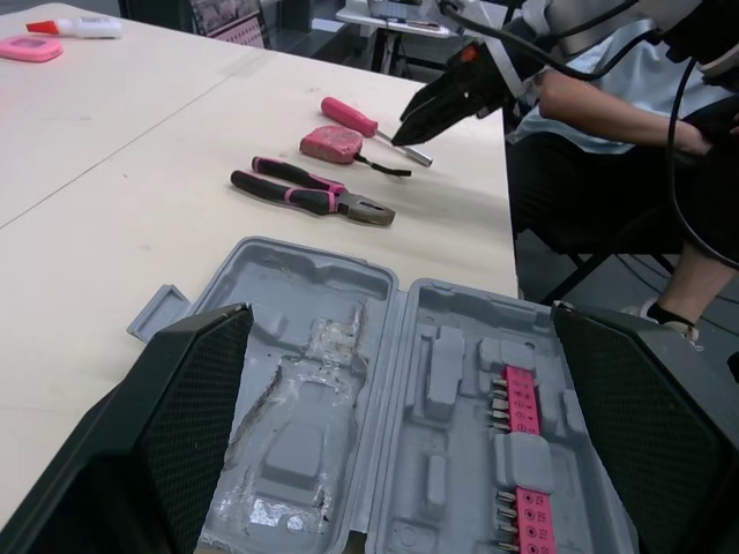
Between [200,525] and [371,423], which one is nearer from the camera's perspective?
[200,525]

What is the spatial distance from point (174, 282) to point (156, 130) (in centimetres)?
25.5

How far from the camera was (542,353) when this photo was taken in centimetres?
31.2

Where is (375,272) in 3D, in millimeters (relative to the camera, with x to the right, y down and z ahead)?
(8, -4, 338)

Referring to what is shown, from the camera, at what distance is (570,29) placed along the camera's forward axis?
1.110ft

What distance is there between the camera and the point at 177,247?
356mm

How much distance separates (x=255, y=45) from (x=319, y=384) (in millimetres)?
1094

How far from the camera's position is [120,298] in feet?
1.010

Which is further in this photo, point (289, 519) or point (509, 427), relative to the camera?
point (509, 427)

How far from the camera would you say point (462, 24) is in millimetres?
356

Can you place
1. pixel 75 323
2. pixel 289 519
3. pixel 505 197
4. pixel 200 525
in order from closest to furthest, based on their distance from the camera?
pixel 200 525
pixel 289 519
pixel 75 323
pixel 505 197

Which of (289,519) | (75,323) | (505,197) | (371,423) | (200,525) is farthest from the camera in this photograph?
(505,197)

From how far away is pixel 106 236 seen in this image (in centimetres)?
35.5

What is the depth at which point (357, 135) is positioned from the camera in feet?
1.691

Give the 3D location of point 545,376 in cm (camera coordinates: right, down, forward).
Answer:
(11.6, 6.3, 29.0)

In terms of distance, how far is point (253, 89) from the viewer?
63.1 cm

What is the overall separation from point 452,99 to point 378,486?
0.324 meters

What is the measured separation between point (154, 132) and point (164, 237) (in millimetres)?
196

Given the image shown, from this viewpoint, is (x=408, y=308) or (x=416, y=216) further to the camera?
(x=416, y=216)

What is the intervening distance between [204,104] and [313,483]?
500 mm

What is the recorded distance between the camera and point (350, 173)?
1.597 ft

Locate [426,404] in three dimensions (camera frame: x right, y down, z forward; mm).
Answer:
(35, 71, 259)

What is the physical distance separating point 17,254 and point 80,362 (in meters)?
0.123
